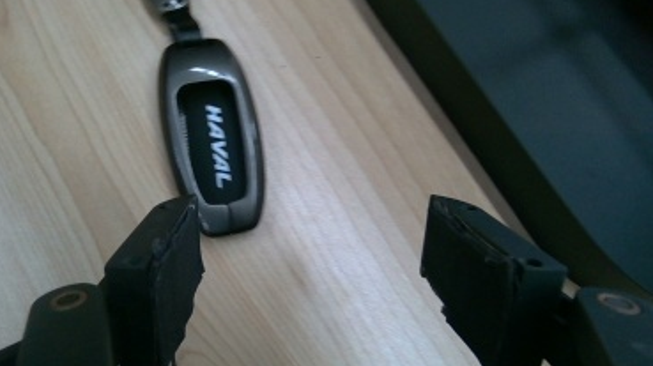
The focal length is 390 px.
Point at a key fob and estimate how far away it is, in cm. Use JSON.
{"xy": [209, 124], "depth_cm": 16.6}
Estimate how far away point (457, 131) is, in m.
0.20
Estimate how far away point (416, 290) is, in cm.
17.9
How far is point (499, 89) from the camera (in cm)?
20.6
